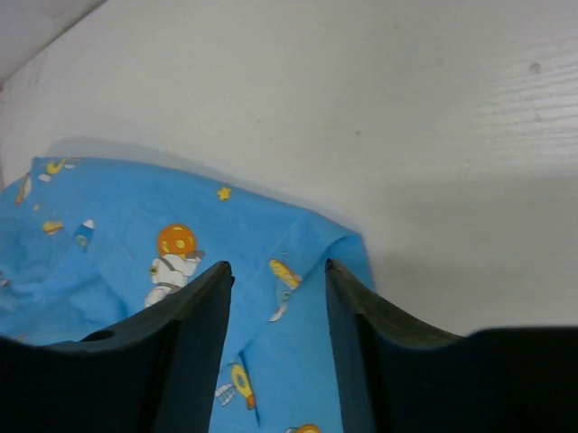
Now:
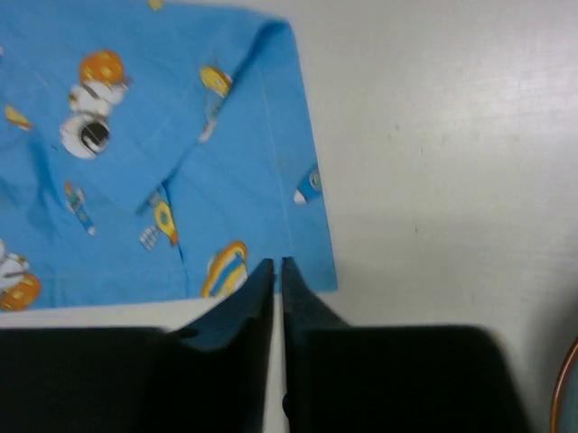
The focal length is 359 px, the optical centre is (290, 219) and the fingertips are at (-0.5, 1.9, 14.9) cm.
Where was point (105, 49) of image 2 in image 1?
[178, 223]
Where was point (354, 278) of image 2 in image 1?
out of view
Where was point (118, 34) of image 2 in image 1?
[190, 213]
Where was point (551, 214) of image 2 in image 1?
out of view
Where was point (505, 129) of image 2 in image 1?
out of view
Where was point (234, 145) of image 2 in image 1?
[305, 334]
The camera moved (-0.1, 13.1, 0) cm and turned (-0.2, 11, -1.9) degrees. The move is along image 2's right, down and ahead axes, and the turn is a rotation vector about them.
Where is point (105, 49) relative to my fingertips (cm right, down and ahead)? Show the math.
Same point in image 1: (178, 223)
Lens distortion: small
Corrected for the turn = (178, 223) rotated by (0.2, -11, 1.9) degrees = (96, 217)
Disparity in y = 217 − 49 = 168 px
Pixels from centre = 217 − 219 = -2 px
Depth = (focal length × move down − pixels from centre × move ahead) / disparity = (359 × 13.1 − (-2) × 0) / 168 = (4702.9 − 0) / 168 = 4702.9 / 168 = 28.0 cm
Right of the camera ≈ -14.7 cm
Down from the camera ≈ -13.5 cm
From the fingertips = (right, down, depth) − fingertips = (-14.7, -13.5, 28.0) − (-0.5, 1.9, 14.9) = (-14.2, -15.4, 13.1) cm
Between the fingers? no
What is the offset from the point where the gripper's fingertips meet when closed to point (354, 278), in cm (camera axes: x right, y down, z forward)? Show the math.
Same point in image 1: out of view, so can't triangulate
Depth by eye ≈ 22.0 cm
Right of the camera = (x − centre x) × depth / focal length = (354 − 290) × 22.0 / 359 = 3.9 cm
Down from the camera = (y − centre y) × depth / focal length = (278 − 219) × 22.0 / 359 = 3.6 cm
From the fingertips = (right, down, depth) − fingertips = (3.9, 3.6, 22.0) − (-0.5, 1.9, 14.9) = (4.4, 1.7, 7.1) cm
Between the fingers? no
